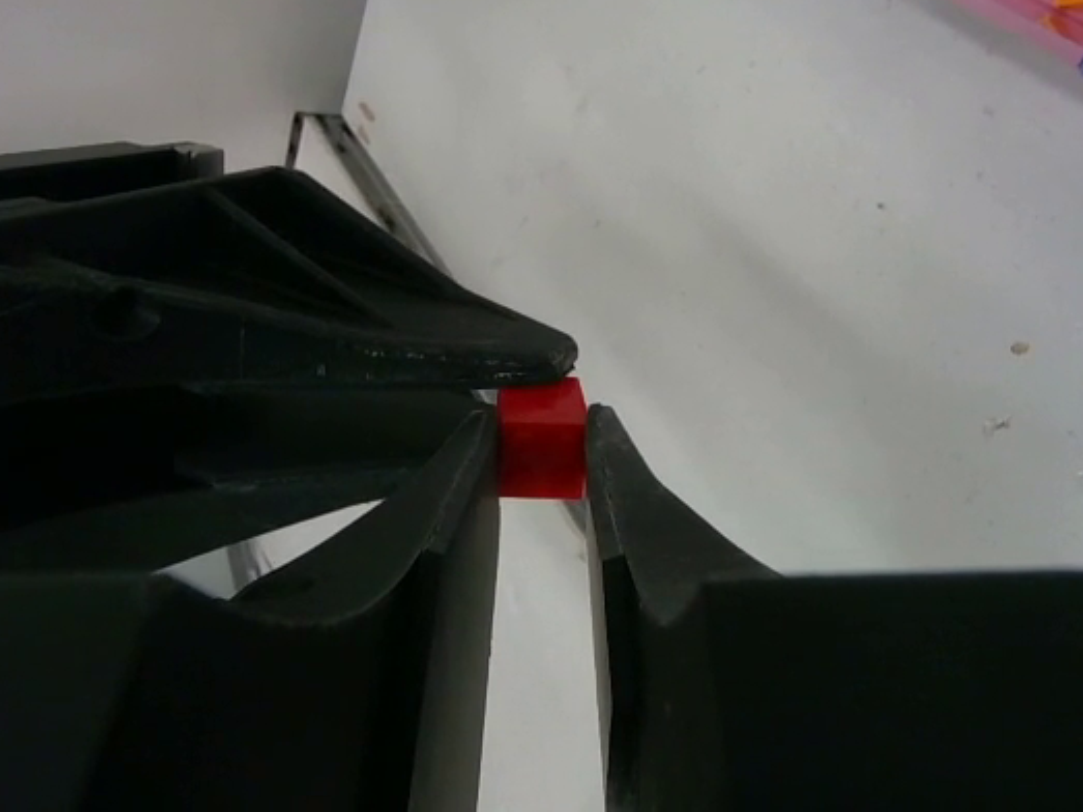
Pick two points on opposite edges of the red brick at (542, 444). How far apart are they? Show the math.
Actual span ~ 2.2 cm
Edge pixels: (542, 386), (542, 498)
Span in the image = 498 - 386 = 112 px
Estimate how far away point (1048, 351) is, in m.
0.260
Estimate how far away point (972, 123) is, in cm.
27.4
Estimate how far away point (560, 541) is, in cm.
47.7
